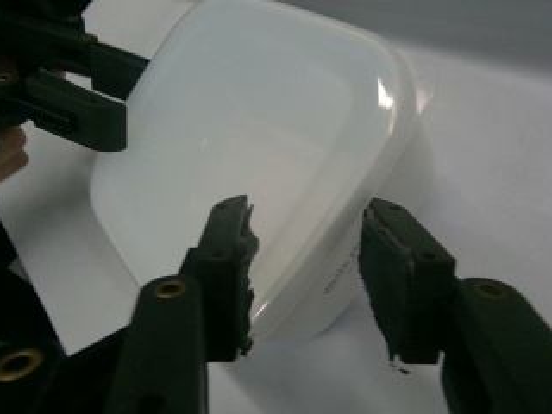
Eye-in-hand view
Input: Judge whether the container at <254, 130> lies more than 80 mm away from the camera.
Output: Yes.
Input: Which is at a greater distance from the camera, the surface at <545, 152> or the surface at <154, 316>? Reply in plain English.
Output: Of the surface at <545, 152> and the surface at <154, 316>, the more remote from the camera is the surface at <545, 152>.
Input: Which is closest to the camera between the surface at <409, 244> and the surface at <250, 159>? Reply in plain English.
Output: The nearer to the camera, of the surface at <409, 244> and the surface at <250, 159>, is the surface at <409, 244>.
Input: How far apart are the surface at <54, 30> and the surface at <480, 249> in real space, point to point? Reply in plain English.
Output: Taking depth into account, the surface at <54, 30> and the surface at <480, 249> are 227 mm apart.
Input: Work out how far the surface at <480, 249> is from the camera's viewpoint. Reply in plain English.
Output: Relative to the camera, the surface at <480, 249> sits at a depth of 146 mm.
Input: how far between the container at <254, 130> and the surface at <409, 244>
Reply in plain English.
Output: Between the container at <254, 130> and the surface at <409, 244>, the distance is 79 mm.
